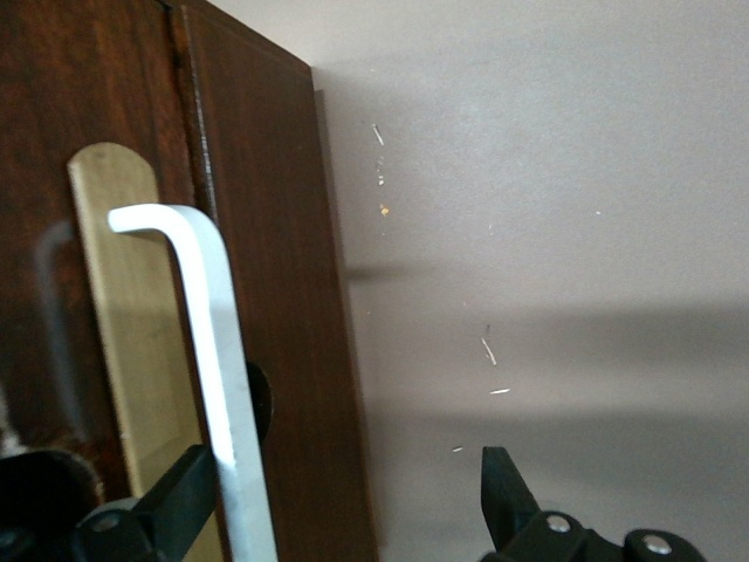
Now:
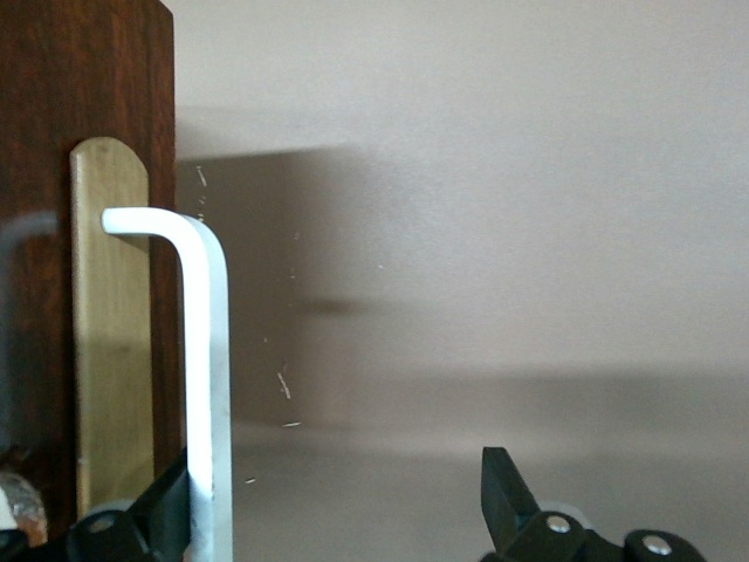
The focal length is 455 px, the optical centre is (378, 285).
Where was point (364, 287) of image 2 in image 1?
[579, 238]
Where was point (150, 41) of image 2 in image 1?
moved
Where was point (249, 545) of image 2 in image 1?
[460, 511]
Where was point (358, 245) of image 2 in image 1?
[570, 190]
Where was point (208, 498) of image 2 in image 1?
moved
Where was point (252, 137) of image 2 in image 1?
[432, 83]
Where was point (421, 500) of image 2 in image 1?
[659, 468]
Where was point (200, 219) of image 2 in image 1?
[381, 182]
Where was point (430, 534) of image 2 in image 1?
[671, 505]
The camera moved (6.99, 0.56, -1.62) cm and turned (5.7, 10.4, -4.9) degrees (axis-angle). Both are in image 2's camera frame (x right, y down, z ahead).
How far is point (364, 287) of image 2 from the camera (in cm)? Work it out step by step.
Same point in image 1: (579, 238)
Lens distortion: small
Corrected for the turn = (579, 238) rotated by (-5.7, -10.4, 4.9) degrees = (487, 298)
Shift in x = 487 - 364 = 123 px
Pixels from centre = 487 - 378 = 109 px
Depth = (focal length × move right - pixels from centre × move ahead) / shift = (455 × 6.99 - 109 × (-1.62)) / 123 = (3180.45 - (-176.58)) / 123 = 3357.03 / 123 = 27.3 cm
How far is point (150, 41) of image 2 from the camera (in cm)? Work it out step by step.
Same point in image 1: it moved, so can't triangulate
Estimated depth ≈ 16.0 cm
